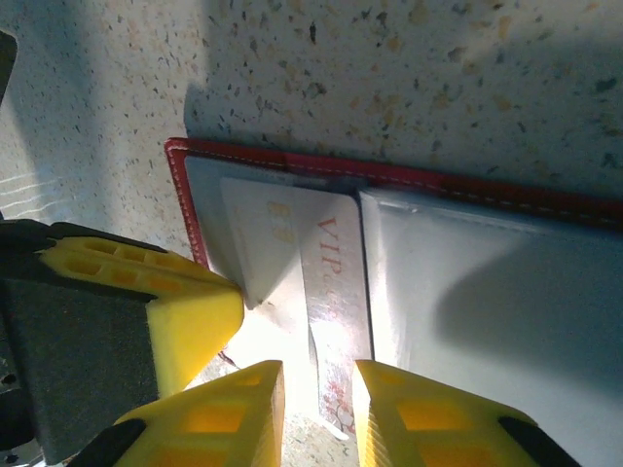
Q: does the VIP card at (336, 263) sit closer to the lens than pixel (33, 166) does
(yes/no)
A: yes
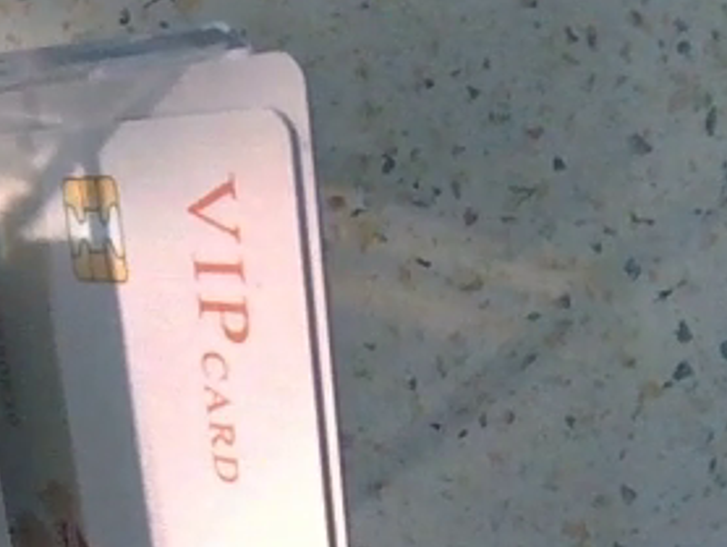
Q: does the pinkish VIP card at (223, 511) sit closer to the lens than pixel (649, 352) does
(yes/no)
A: yes
